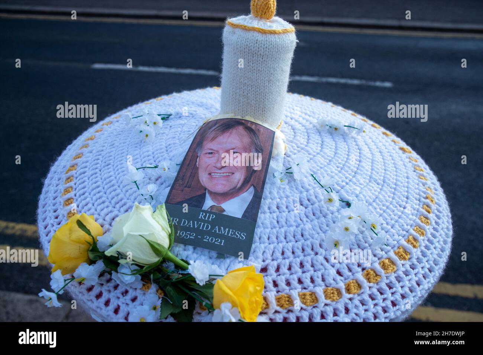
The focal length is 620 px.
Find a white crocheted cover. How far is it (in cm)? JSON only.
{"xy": [278, 218], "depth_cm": 70.9}
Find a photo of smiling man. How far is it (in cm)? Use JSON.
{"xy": [224, 168], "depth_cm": 72.9}
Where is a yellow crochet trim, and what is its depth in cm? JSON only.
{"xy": [261, 29], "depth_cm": 71.0}
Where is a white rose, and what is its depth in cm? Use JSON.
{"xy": [138, 229], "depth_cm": 63.9}
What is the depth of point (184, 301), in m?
0.65
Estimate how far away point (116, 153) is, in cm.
80.7
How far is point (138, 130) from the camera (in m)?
0.82
